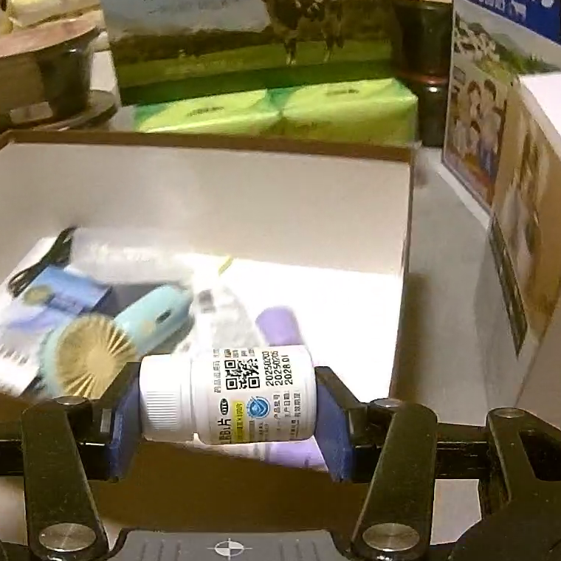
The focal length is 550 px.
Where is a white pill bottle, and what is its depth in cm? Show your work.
Location: (223, 396)
Endpoints: (226, 349), (229, 444)
Size in the image = √((229 - 226)² + (444 - 349)²) = 95 px
True size ≈ 2.3 cm
Distance = focal length · true size / size in the image = 550 · 2.3 / 95 = 13.3 cm
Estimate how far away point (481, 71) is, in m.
0.441
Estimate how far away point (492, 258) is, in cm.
33.5
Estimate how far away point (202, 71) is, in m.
0.508
